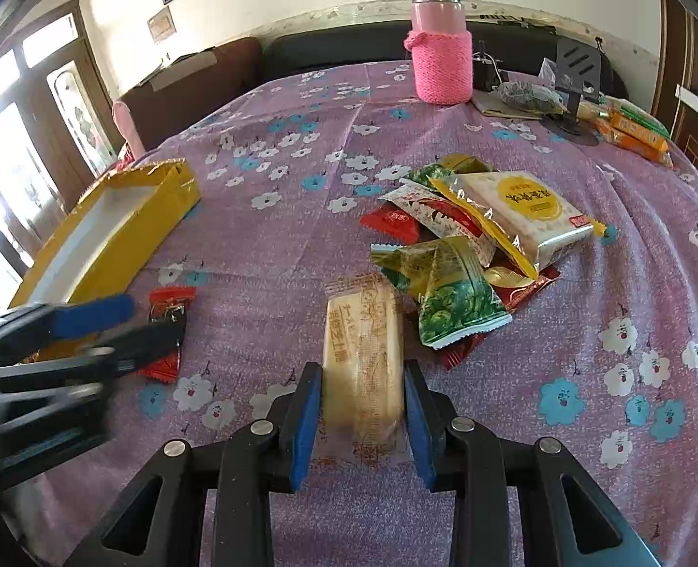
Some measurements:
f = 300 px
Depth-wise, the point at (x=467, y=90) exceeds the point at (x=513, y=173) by 5.4 inches.
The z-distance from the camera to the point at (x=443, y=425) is 2.9 inches.
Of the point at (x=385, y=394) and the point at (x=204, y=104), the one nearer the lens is the point at (x=385, y=394).
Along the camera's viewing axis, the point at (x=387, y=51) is 42.4 inches out.
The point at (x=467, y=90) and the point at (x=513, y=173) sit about 8.9 inches from each other.
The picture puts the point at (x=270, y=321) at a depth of 6.1 inches.
